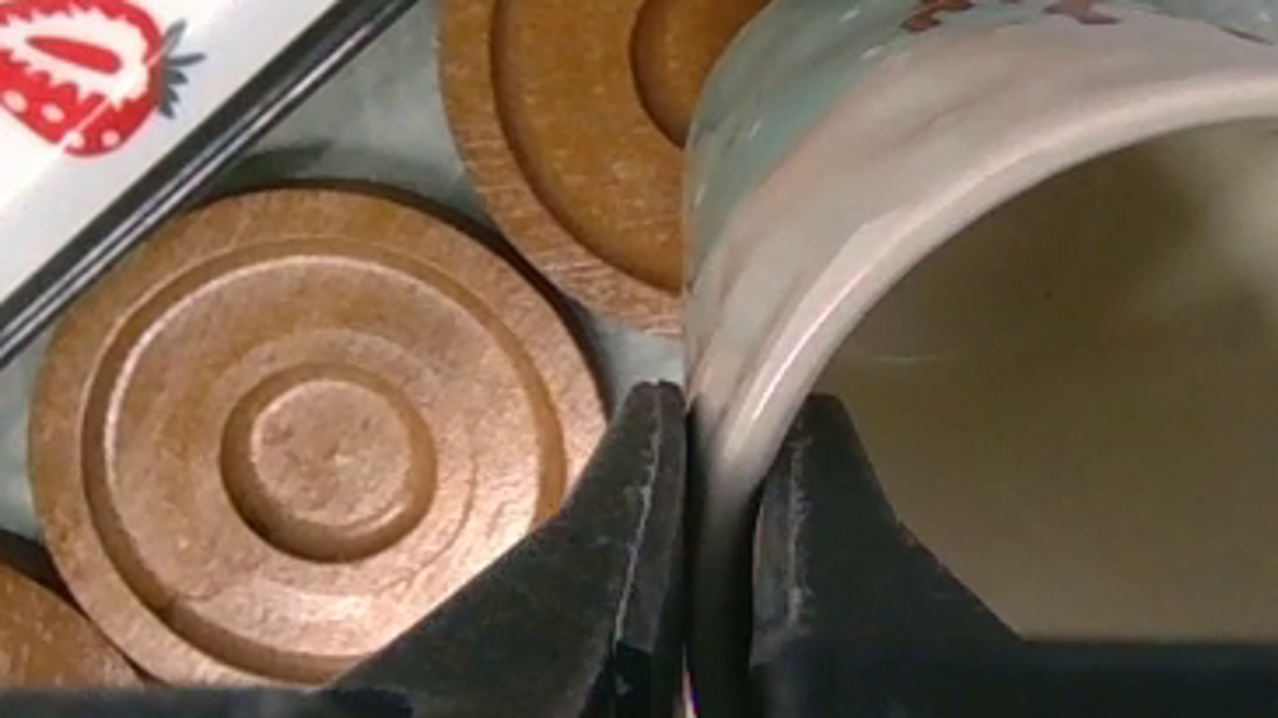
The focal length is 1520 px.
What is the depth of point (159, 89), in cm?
27.4
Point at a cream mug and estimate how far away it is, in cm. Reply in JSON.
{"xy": [1244, 327], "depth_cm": 18.6}
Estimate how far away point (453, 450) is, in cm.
29.0
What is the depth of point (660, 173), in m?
0.279
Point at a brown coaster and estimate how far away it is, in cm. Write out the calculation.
Position in the image: (316, 404)
Edges: (74, 590), (504, 259)
Apparent size = sqrt((504 - 74)^2 + (590 - 259)^2) = 543 px
Actual size ≈ 10.7 cm
Distance = focal length * actual size / apparent size = 1520 * 10.7 / 543 = 30.0 cm
